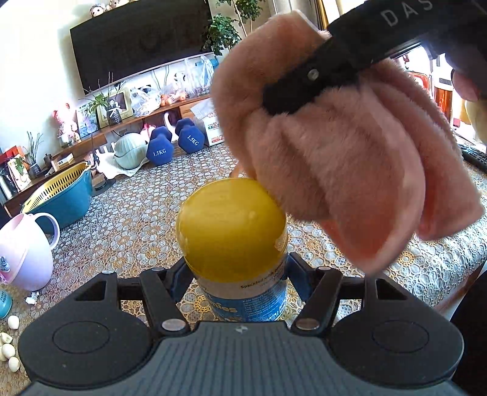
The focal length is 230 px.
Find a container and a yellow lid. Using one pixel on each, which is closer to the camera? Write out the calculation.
Container: pixel (64, 197), depth: about 31.1 cm
Yellow lid: pixel (230, 228), depth: about 9.7 cm
Comparison: 9.7 < 31.1
Closer to the camera: yellow lid
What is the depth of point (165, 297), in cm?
7.5
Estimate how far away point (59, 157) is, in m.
1.39
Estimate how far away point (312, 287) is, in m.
0.10
